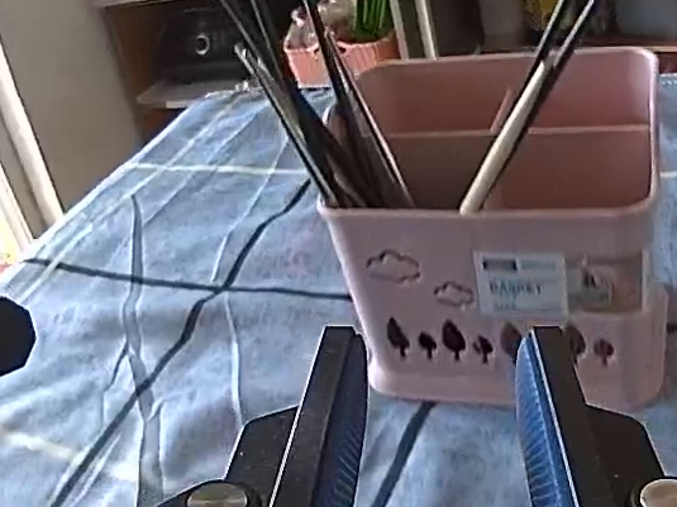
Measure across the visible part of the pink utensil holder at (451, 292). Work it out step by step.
Actual span ~ 17.2 cm
Edge pixels: (486, 56), (497, 403)
Span in pixels = sqrt((497 - 486)**2 + (403 - 56)**2) = 347 px
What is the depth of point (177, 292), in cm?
49.3
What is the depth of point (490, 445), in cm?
33.7
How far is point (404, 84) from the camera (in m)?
0.400
